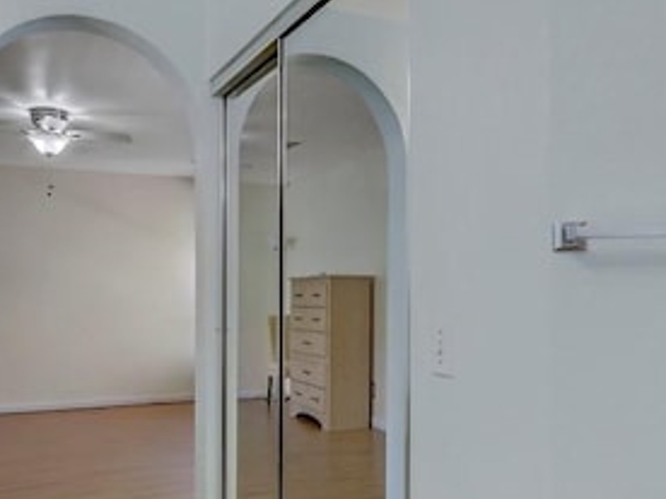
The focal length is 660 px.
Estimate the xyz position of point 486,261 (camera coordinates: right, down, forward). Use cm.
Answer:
(30, 3, 132)

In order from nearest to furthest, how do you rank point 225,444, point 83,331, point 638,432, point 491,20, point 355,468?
1. point 638,432
2. point 491,20
3. point 355,468
4. point 225,444
5. point 83,331

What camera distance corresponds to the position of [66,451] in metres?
5.21

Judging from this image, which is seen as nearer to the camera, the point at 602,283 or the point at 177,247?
the point at 602,283

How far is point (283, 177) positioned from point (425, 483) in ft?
4.62

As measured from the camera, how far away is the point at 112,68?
4322 millimetres

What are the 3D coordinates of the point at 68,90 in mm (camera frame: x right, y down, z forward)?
(-1881, -1111, 4777)

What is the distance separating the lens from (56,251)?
7268mm

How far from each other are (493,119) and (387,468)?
113cm

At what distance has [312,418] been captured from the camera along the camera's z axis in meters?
2.50

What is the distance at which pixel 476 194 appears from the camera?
1353 mm

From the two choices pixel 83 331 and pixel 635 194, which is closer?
pixel 635 194

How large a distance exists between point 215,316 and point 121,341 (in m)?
5.02

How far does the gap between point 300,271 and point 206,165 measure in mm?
834

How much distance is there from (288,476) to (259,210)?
1.06 meters

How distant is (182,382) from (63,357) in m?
1.35

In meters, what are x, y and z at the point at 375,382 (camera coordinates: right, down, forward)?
(0.14, 0.44, 2.13)

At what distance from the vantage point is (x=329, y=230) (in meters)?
2.33

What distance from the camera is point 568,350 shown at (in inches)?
45.0

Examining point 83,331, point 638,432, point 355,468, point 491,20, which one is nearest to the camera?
point 638,432

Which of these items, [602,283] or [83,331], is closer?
[602,283]

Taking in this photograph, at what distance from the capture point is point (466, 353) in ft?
4.46

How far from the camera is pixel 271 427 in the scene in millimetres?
2613
